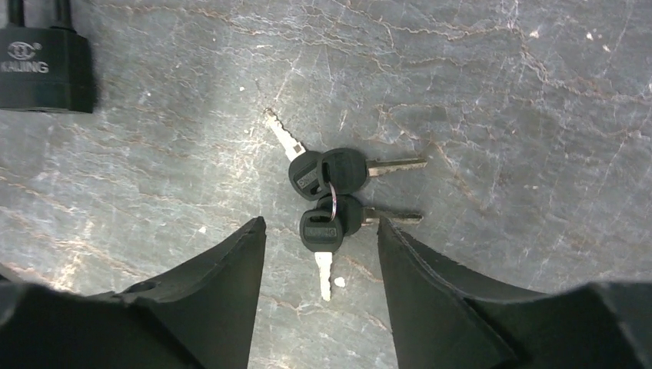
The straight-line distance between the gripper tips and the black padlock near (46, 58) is 19.2 cm.
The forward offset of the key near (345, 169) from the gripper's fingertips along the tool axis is 4.8 cm.
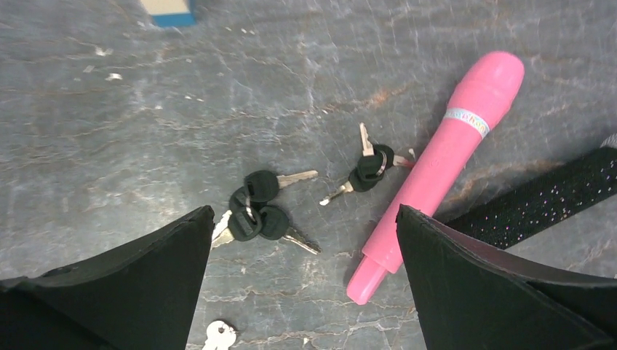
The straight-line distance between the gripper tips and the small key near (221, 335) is 17.1 cm.
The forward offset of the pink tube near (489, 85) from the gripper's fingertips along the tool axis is 13.1 cm.
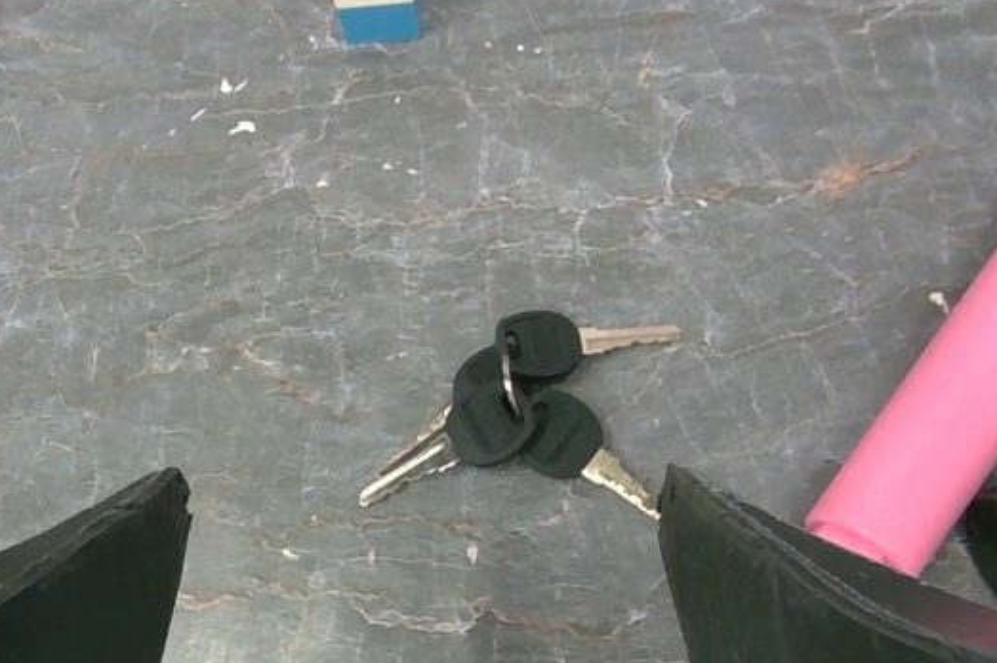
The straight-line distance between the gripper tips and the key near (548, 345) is 13.5 cm.
